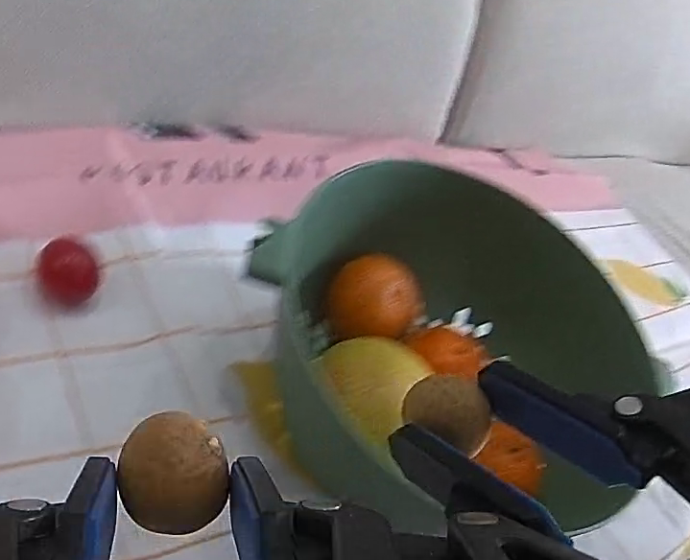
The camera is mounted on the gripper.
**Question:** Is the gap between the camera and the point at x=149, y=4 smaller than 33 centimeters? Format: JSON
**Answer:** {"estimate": false}

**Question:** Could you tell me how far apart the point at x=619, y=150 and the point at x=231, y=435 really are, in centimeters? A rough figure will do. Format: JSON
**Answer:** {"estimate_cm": 67}

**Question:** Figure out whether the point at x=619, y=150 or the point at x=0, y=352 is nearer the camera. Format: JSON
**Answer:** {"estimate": "point at x=0, y=352"}

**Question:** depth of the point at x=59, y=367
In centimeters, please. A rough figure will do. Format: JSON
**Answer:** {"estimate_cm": 29}

